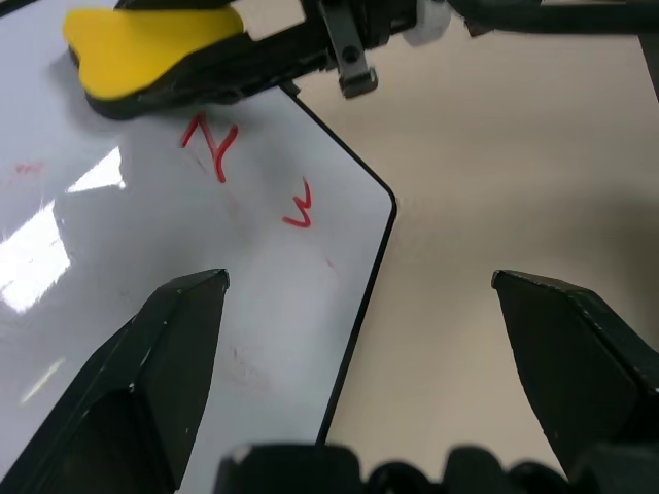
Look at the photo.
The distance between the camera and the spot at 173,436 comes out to 2.7 in.
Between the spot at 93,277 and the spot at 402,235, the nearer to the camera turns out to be the spot at 93,277.
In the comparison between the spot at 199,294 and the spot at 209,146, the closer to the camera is the spot at 199,294.
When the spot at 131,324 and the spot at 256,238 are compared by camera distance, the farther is the spot at 256,238.
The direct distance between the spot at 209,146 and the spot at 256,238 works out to 1.9 in.
